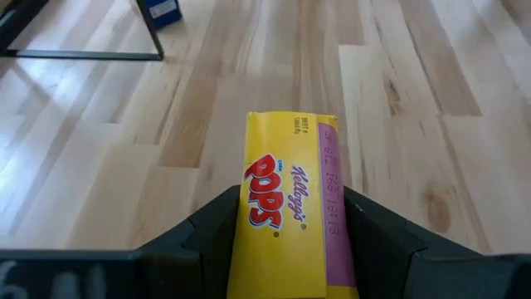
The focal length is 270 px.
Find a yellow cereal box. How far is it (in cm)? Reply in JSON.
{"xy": [292, 257], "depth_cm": 7.6}
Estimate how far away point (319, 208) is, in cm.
8.4
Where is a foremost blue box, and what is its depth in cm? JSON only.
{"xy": [161, 17], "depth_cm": 33.6}
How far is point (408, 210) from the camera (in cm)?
21.5
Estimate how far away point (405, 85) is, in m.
0.29
